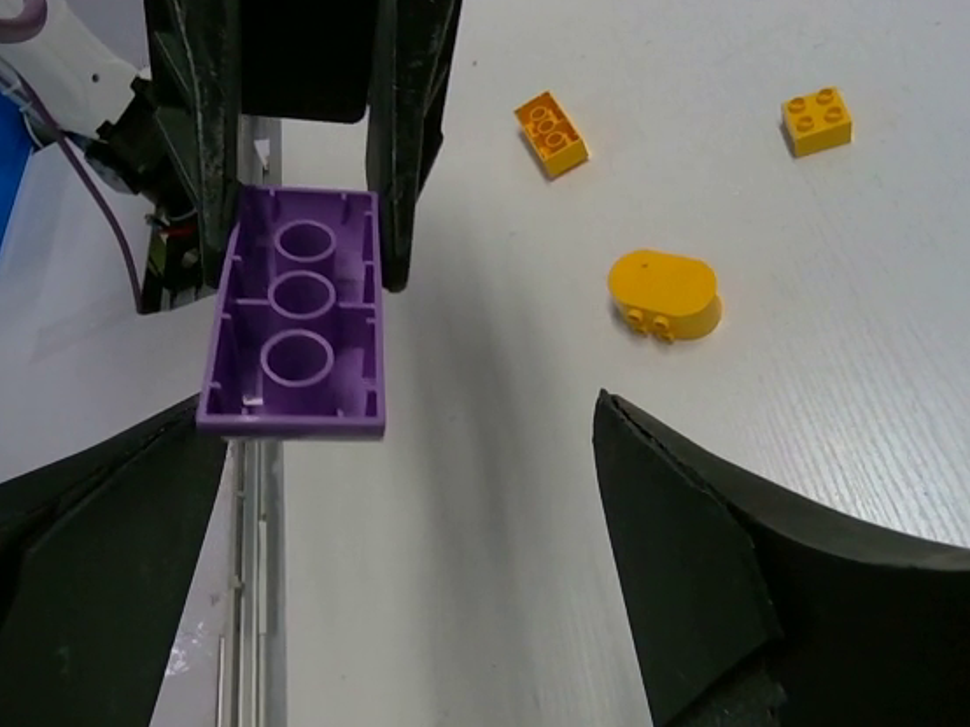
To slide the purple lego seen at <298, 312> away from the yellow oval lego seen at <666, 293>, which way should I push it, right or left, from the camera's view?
left

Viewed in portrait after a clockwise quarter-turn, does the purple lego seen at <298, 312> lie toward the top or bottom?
top

